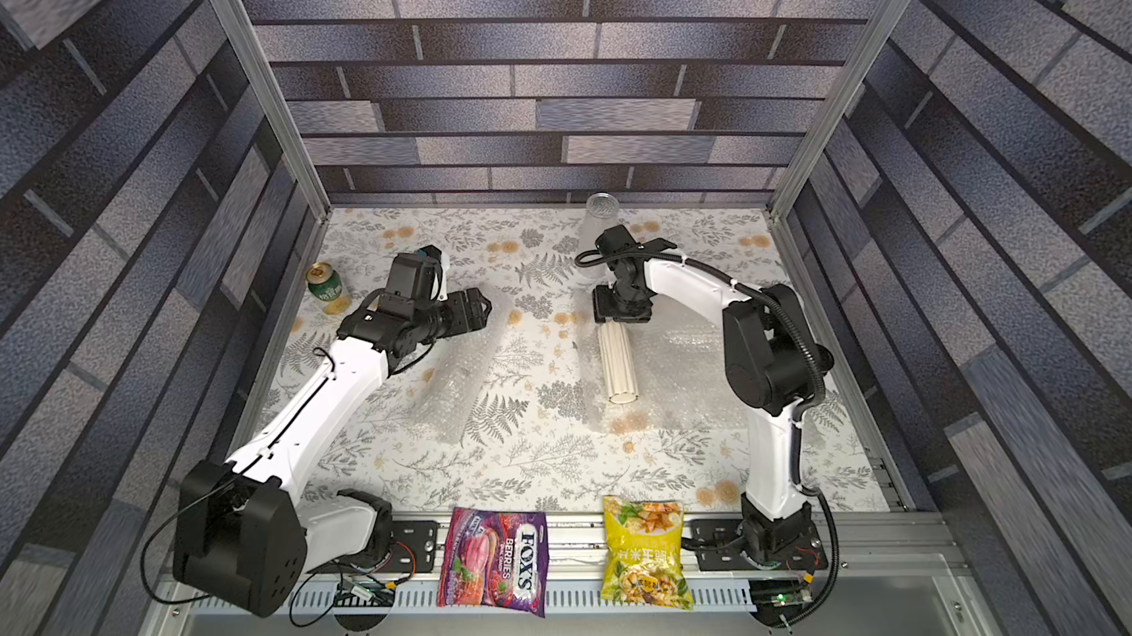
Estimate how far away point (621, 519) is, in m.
0.751
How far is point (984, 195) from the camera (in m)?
0.703
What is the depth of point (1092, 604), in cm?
57.5
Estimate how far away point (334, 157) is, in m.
1.155
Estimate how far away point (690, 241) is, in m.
1.163
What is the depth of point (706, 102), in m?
1.052
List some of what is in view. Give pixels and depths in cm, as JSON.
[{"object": "green drink can", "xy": [324, 282], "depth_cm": 95.5}, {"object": "yellow snack bag", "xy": [645, 565], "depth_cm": 70.0}, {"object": "purple Fox's candy bag", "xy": [500, 557], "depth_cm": 72.8}]
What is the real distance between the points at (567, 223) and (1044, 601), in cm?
97.5
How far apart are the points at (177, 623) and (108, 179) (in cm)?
64.7
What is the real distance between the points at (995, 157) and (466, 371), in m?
0.877
